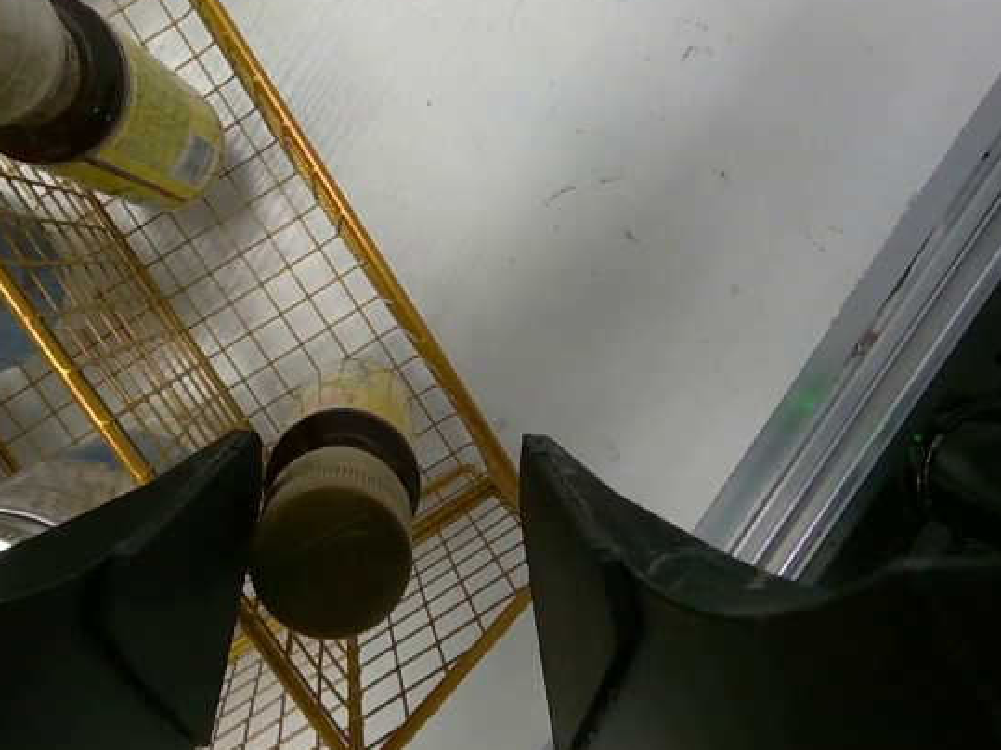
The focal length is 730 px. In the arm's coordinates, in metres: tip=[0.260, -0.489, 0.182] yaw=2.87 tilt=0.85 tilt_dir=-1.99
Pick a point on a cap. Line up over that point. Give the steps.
Cap: pixel (329, 561)
Where the gripper would land: (385, 445)
Error right in the picture ~ -0.012 m
Error up in the picture ~ -0.016 m
Picture right, in the arm's axes = (cos(yaw), sin(yaw)) = (cos(2.87), sin(2.87)) = (-0.963, 0.268)
Picture up, in the arm's axes = (-sin(yaw), cos(yaw)) = (-0.268, -0.963)
Move = error right * picture right + error up * picture up = -0.012 * (-0.963, 0.268) + (-0.016) * (-0.268, -0.963) = (0.016, 0.012) m
Goal = tip + move = (0.260, -0.489) + (0.016, 0.012) = (0.276, -0.477) m
Length of the move = sqrt(0.016**2 + 0.012**2) = 0.02000 m
Already lined up (within 0.02 m)? 0.02000 >= 0.02, so no
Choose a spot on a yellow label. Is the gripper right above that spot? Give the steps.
Yellow label: pixel (160, 158)
Where the gripper would land: (385, 445)
Error right in the picture ~ -0.054 m
Error up in the picture ~ 0.069 m
Picture right, in the arm's axes = (cos(yaw), sin(yaw)) = (cos(2.87), sin(2.87)) = (-0.963, 0.268)
Picture up, in the arm's axes = (-sin(yaw), cos(yaw)) = (-0.268, -0.963)
Move = error right * picture right + error up * picture up = -0.054 * (-0.963, 0.268) + 0.069 * (-0.268, -0.963) = (0.034, -0.081) m
Goal = tip + move = (0.260, -0.489) + (0.034, -0.081) = (0.294, -0.570) m
Length of the move = sqrt(0.034**2 + (-0.081)**2) = 0.088 m
Lined up (within 0.02 m)? 0.088 >= 0.02, so no
